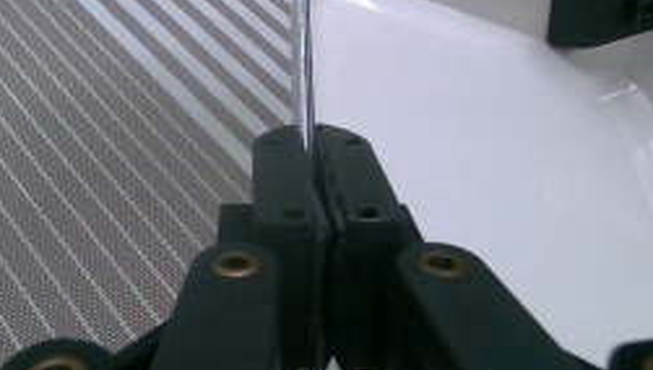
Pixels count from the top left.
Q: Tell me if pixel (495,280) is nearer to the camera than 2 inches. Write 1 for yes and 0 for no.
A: 0
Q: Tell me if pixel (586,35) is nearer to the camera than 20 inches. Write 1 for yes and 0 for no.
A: 1
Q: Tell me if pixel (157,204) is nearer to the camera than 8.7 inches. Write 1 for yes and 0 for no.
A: 0
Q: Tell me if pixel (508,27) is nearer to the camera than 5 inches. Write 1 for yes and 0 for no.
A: 0
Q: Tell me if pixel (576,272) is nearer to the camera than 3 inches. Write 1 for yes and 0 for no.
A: 0
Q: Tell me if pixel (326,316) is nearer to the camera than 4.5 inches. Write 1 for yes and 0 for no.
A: 1
